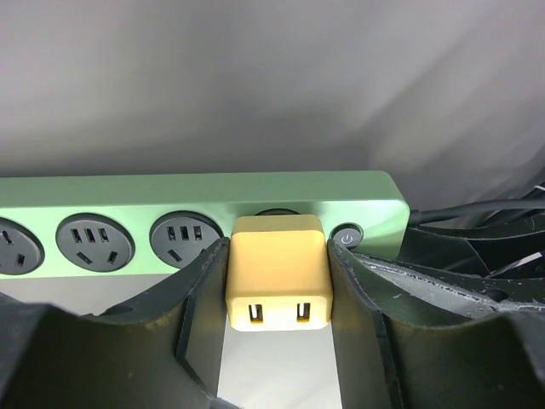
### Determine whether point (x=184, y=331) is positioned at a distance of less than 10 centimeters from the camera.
Yes

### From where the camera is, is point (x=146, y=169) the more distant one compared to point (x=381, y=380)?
Yes

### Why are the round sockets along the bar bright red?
The round sockets are not red; they are dark grey or black.

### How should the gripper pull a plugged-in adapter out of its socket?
Grip it firmly by its sides and pull it straight out of the socket without twisting.

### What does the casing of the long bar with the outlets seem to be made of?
It seems to be made of hard, smooth plastic.

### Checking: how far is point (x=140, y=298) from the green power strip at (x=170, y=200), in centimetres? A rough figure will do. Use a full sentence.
Point (x=140, y=298) and the green power strip at (x=170, y=200) sit about 8 centimeters from each other.

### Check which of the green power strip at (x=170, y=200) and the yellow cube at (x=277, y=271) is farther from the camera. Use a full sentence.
Of the two, the green power strip at (x=170, y=200) and the yellow cube at (x=277, y=271), the farther is the green power strip.

